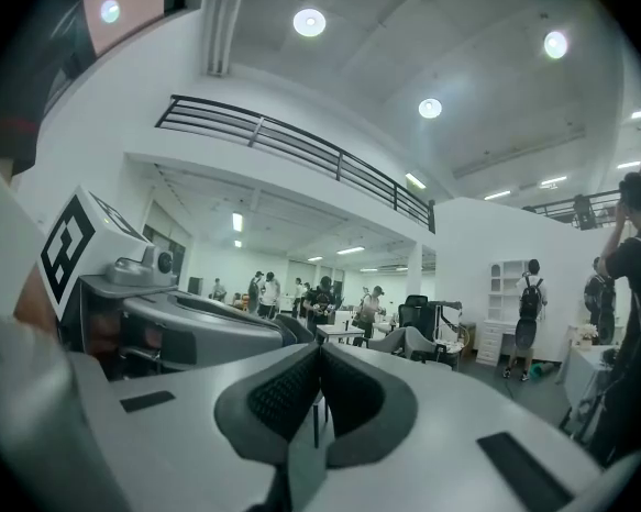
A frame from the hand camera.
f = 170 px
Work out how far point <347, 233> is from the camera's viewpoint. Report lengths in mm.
Approximately 4212 mm.

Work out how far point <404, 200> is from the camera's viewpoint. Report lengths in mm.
Approximately 4041 mm.

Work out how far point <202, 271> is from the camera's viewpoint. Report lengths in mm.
Approximately 5305 mm.

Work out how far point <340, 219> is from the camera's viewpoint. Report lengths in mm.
Approximately 3502 mm.

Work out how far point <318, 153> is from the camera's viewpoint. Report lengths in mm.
Approximately 2844 mm.

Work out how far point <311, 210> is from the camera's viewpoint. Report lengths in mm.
Approximately 3259 mm.

